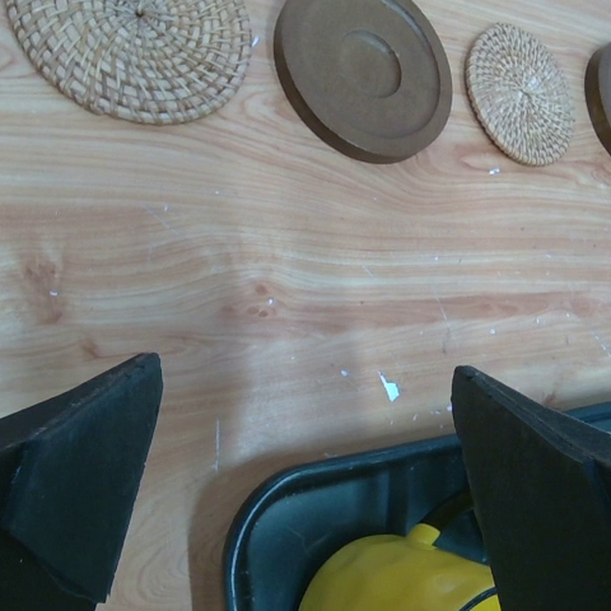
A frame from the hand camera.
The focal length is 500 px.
Give me the side offset to the dark coaster located at x=363, y=66, measured from the fingertips. Answer in a sentence. It's 2.8 centimeters right.
How far must the arm move sideways so the gripper is aligned with the tan coaster located at x=159, y=63? Tell me briefly. Close to 6.9 centimeters left.
How far would my fingertips travel in a straight line to get to the black tray located at x=306, y=512? Answer in a sentence. The black tray located at x=306, y=512 is 10.7 centimeters away.
How far ahead of the fingertips, along the gripper's axis, is the tan coaster located at x=159, y=63? Tell me briefly. 14.6 centimeters forward.
With 40 centimeters more along my pointing direction, would I still be short of the dark coaster located at x=363, y=66? Answer yes or no. no
